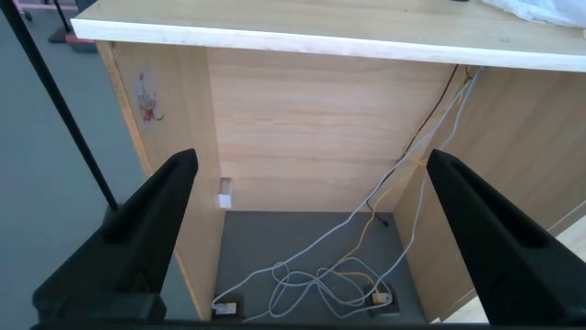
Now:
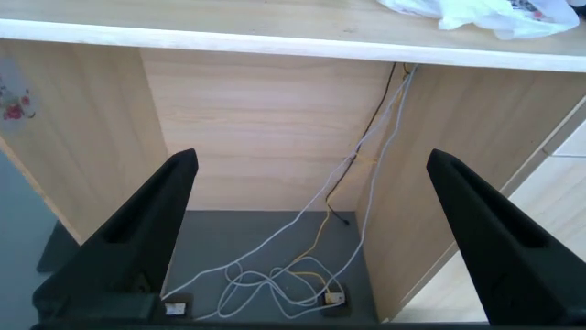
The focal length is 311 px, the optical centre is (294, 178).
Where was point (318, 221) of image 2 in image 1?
[362, 222]
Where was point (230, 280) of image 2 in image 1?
[278, 281]
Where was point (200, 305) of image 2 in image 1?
[251, 305]
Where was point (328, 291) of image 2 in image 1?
[376, 292]
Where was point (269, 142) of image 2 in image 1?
[320, 144]
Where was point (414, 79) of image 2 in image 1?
[477, 82]
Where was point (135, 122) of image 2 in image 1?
[204, 124]
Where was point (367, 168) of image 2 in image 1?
[412, 169]
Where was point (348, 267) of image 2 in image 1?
[392, 267]
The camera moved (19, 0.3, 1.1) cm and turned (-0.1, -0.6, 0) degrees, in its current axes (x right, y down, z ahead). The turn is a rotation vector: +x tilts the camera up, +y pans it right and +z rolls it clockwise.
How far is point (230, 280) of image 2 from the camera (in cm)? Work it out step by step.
Same point in image 1: (278, 281)
Lens distortion: small
With the camera's turn undone = (278, 281) rotated by (0.1, 0.6, 0) degrees = (281, 280)
Disparity in x = 281 − 230 = 51 px
Pixels from centre = 281 − 294 = -13 px
Depth = (focal length × move right − pixels from centre × move ahead) / disparity = (311 × 19 − (-13) × 1.1) / 51 = (5909 − (-14.3)) / 51 = 5923.3 / 51 = 116.1 cm
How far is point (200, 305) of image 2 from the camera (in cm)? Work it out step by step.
Same point in image 1: (251, 305)
Lens distortion: small
With the camera's turn undone = (251, 305) rotated by (0.1, 0.6, 0) degrees = (254, 304)
Disparity in x = 254 − 200 = 54 px
Pixels from centre = 254 − 294 = -40 px
Depth = (focal length × move right − pixels from centre × move ahead) / disparity = (311 × 19 − (-40) × 1.1) / 54 = (5909 − (-44)) / 54 = 5953 / 54 = 110.2 cm
